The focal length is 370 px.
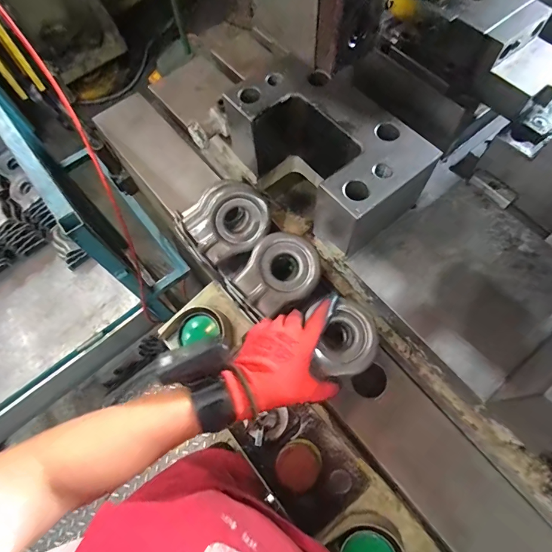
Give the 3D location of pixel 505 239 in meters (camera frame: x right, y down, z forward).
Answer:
(0.291, -0.047, 0.464)

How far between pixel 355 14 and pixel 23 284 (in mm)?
1114

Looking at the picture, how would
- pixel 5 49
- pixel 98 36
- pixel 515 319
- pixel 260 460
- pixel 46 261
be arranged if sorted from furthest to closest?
pixel 98 36, pixel 46 261, pixel 5 49, pixel 260 460, pixel 515 319

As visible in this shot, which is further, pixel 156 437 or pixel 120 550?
pixel 156 437

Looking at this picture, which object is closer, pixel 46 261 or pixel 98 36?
pixel 46 261

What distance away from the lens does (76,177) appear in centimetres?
117.3

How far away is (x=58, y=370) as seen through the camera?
94.9 centimetres

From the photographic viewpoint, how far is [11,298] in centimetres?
101.9

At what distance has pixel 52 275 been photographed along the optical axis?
103.5cm

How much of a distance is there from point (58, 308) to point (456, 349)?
100.5 centimetres

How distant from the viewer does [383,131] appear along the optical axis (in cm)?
41.6

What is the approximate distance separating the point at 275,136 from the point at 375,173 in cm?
14.4

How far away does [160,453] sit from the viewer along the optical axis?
0.344 metres

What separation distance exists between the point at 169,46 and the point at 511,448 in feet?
8.513

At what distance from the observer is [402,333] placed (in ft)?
1.503

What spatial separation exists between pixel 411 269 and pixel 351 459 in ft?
0.893

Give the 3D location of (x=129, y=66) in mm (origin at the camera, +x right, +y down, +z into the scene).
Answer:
(-914, -1311, 2287)

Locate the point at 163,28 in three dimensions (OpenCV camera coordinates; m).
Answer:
(-0.665, -1.471, 2.171)

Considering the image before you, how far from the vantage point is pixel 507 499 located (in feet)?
1.583

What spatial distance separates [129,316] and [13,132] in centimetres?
50.9

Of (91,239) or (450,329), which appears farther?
(91,239)

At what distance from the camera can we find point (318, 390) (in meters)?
0.404

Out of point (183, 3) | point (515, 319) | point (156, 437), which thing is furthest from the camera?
point (183, 3)
